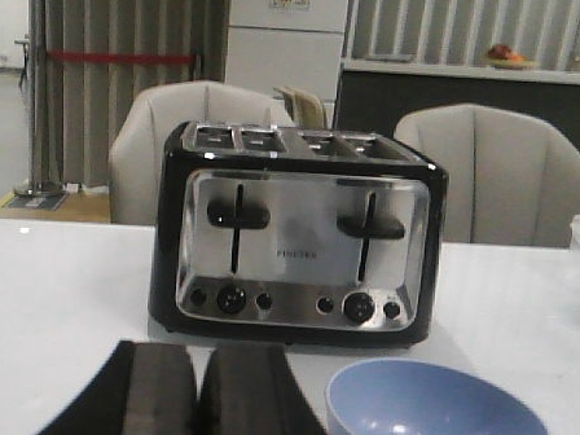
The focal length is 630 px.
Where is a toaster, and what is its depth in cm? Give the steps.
Pixel: (297, 234)
Edges: (156, 223), (439, 247)
Span in the image = √((439 − 156)² + (247 − 223)²) = 284 px
True span ≈ 25.2 cm
Depth = focal length × true span ÷ span in the image = 630 × 25.2 ÷ 284 = 55.9 cm
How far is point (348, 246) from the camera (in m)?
0.567
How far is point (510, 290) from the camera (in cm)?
77.8
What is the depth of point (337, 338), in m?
0.581
